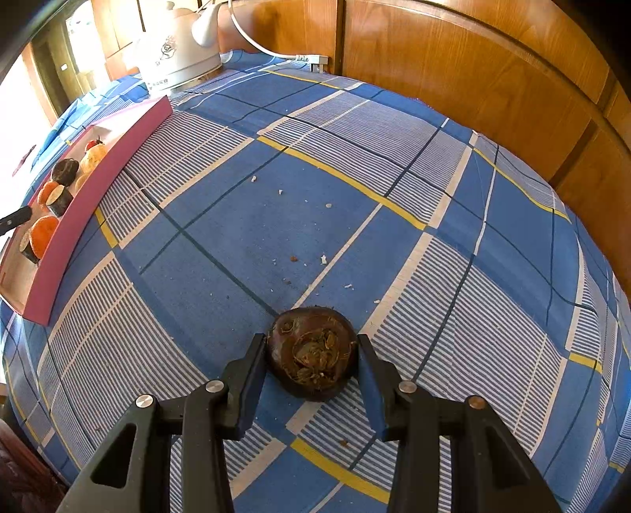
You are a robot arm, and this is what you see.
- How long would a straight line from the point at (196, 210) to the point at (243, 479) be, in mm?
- approx. 171 millimeters
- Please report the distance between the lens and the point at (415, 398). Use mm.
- approx. 68 millimeters
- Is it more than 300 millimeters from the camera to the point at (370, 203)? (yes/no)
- no
